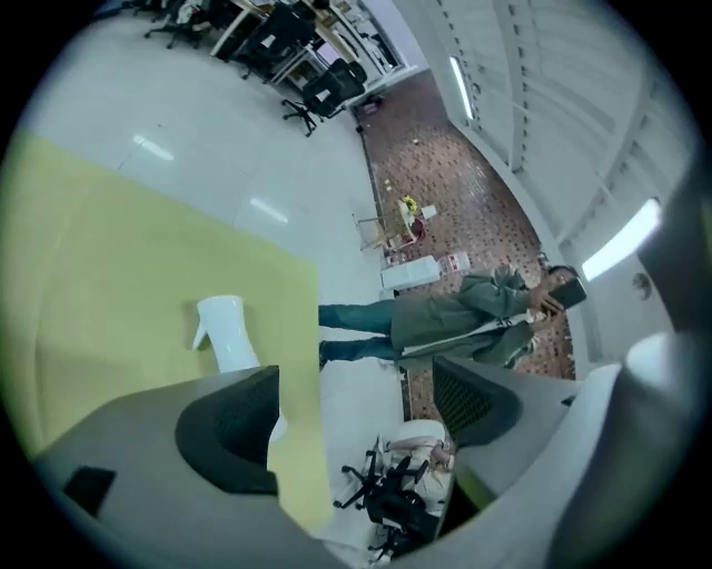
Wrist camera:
camera depth of the spot at [238, 338]:
166 mm.
measured distance the spot at [238, 338] to the spot at [372, 233]:
2713 mm.
real distance the spot at [392, 272] to the spot at [263, 212]:
1904 mm.
